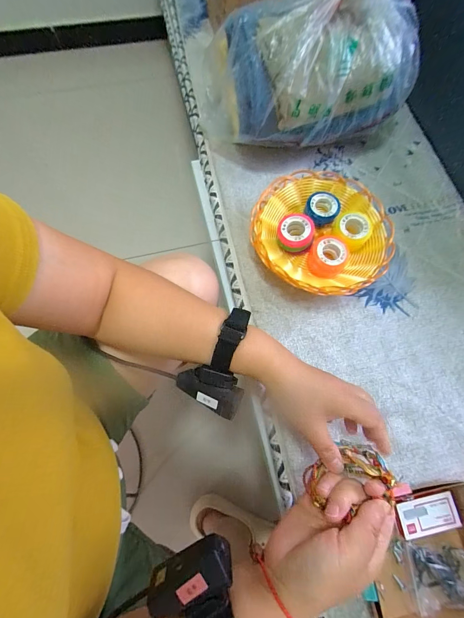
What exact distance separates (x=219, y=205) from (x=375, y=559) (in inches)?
18.39

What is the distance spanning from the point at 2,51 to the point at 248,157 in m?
1.605

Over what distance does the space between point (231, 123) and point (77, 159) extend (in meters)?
1.494

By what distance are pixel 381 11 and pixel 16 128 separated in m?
1.724

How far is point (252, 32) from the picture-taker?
369 millimetres

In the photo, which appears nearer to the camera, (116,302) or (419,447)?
(116,302)

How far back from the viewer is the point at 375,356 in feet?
1.332

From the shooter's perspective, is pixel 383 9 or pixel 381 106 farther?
pixel 381 106

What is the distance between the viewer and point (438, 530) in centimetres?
32.8

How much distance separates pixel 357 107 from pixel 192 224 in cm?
154.0

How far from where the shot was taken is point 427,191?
502 mm

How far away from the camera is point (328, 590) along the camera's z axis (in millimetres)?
221

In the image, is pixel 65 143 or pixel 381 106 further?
pixel 65 143

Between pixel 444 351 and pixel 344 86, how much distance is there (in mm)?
395

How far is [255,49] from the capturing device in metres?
0.376

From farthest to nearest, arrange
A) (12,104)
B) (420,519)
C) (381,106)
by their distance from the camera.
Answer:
(12,104)
(381,106)
(420,519)

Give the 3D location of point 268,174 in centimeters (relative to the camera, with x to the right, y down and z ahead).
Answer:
(6.3, -23.3, 49.7)

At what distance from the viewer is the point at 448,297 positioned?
17.26 inches

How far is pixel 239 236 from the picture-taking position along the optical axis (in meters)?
0.457

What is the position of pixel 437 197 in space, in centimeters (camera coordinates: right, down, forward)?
(35.6, -19.3, 49.8)

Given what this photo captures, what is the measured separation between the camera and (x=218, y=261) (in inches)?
19.28

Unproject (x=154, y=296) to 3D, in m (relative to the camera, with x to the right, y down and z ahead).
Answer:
(-0.080, -0.013, 0.299)

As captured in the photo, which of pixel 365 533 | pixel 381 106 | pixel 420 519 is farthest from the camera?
pixel 381 106
